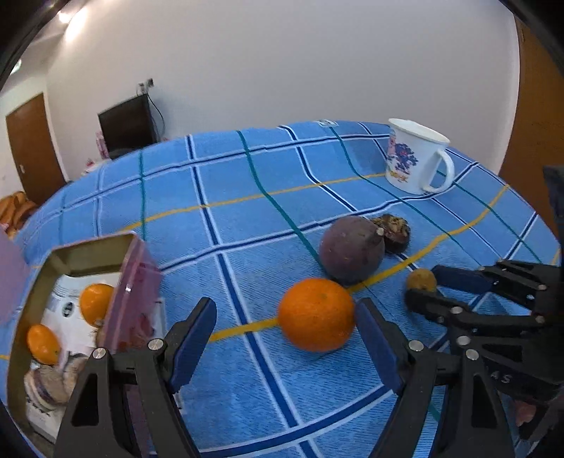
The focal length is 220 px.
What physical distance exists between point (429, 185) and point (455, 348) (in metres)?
0.274

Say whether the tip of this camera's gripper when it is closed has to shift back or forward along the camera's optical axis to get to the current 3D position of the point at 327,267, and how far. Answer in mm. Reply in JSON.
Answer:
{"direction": "forward", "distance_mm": 27}

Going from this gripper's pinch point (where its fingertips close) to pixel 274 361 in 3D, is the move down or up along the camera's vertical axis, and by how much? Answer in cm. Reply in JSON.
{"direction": "down", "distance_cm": 3.9}

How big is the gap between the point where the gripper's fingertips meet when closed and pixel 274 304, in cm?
2.4

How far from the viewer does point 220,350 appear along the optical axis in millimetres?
124

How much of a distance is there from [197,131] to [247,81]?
53.1 cm

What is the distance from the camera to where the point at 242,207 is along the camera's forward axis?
0.787 feet

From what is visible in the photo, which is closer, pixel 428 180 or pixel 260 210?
pixel 260 210

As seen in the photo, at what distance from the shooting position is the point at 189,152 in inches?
10.48

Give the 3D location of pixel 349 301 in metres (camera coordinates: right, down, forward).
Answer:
(0.038, 0.034, 0.120)

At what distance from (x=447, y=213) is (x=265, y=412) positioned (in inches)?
12.45

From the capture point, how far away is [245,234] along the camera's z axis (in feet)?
0.675

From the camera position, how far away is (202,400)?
3.89 inches

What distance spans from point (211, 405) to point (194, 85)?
5.285ft

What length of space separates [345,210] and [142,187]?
0.862 ft

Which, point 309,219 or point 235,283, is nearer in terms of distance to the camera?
point 235,283

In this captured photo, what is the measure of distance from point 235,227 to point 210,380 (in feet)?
0.477

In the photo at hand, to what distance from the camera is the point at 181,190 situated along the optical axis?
252 millimetres

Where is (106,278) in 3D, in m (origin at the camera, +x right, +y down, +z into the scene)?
(-0.179, 0.036, 0.162)

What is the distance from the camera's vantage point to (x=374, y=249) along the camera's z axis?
5.55 inches

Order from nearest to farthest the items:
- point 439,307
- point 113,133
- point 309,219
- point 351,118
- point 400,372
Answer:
1. point 400,372
2. point 439,307
3. point 309,219
4. point 351,118
5. point 113,133

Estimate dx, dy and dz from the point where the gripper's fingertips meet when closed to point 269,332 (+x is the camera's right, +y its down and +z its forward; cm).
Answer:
(-1.0, 2.5, 0.6)

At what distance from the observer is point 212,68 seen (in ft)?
3.210

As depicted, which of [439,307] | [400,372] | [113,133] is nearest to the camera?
[400,372]

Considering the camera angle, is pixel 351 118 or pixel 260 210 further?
pixel 351 118

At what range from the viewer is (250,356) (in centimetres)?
12.3

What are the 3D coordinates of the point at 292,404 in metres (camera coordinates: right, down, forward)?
(0.005, 0.094, 0.100)
